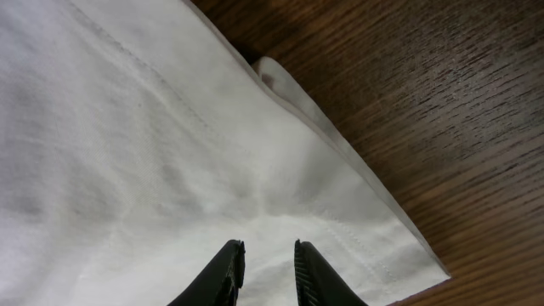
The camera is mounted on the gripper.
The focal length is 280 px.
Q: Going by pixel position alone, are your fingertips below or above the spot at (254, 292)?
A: above
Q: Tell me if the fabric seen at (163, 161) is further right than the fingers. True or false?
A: false
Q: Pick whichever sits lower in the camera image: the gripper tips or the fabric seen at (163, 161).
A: the gripper tips
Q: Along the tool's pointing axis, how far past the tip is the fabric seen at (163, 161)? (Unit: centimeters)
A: around 2.3 cm
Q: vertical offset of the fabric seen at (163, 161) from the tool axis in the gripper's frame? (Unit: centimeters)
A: up by 2.4 cm
